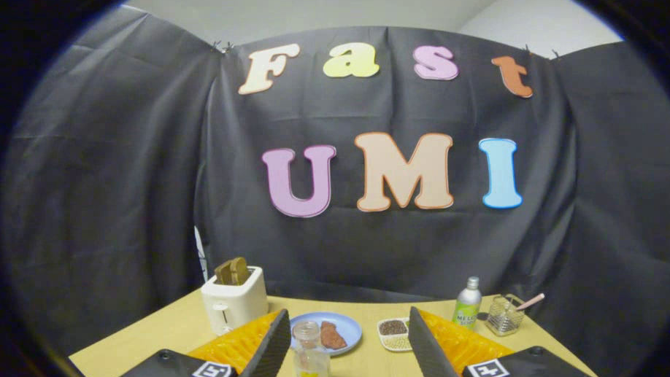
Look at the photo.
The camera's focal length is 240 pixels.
**Tell me the distance from the viewpoint to the blue plate. [mm]**
478

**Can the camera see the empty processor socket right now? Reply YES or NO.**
NO.

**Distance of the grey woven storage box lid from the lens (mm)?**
Can't see any grey woven storage box lid.

**Find the white toaster. Give the pixel, then the depth in mm.**
(235,299), 442 mm

**Is pixel (265,296) farther from the camera than the green label, or is it the other way around?**
pixel (265,296)

